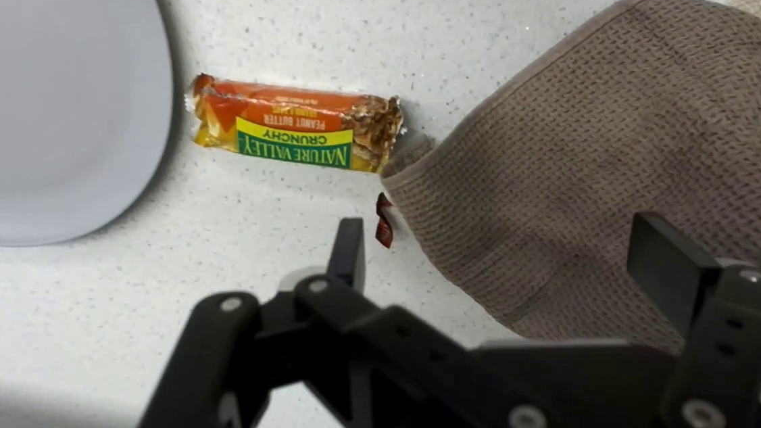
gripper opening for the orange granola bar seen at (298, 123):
4.2 cm
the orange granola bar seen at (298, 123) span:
11.7 cm
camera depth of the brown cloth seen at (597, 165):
26.0 cm
